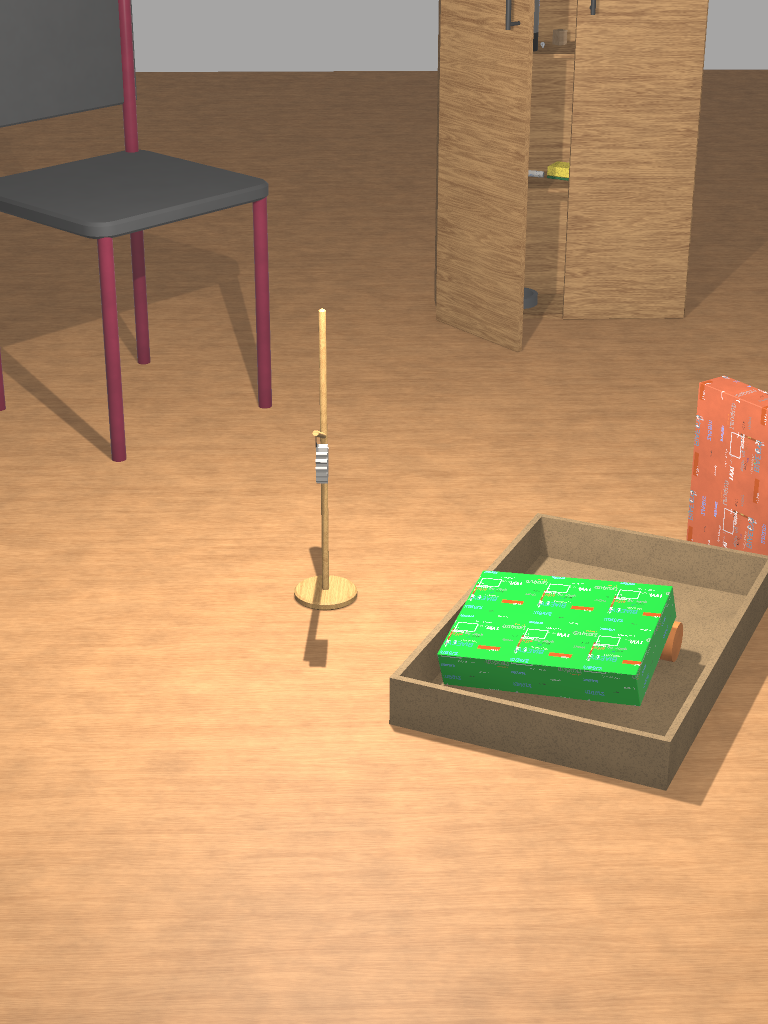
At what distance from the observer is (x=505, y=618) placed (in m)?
2.580

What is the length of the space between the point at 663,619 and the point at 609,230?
1679 millimetres

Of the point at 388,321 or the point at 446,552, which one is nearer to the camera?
the point at 446,552

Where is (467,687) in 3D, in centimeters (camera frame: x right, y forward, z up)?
(12.1, 256.6, -25.4)

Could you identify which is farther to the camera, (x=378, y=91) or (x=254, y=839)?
(x=378, y=91)

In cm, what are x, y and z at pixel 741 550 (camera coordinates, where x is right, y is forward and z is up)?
(58.0, 287.2, -6.2)

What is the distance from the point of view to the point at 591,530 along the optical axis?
9.522 feet

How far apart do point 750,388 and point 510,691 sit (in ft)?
2.232

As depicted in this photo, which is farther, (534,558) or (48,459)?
(48,459)

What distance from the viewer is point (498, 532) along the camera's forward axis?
3.051 meters

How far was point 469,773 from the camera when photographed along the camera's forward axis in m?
2.366

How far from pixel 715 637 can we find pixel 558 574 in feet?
1.007

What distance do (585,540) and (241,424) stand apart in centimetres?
87.8

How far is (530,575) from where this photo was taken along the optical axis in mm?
2655

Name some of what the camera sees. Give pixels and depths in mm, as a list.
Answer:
- gear (322, 463): 2519 mm

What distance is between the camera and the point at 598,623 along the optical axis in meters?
2.529

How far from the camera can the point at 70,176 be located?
3.441 meters

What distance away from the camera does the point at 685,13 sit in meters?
3.814
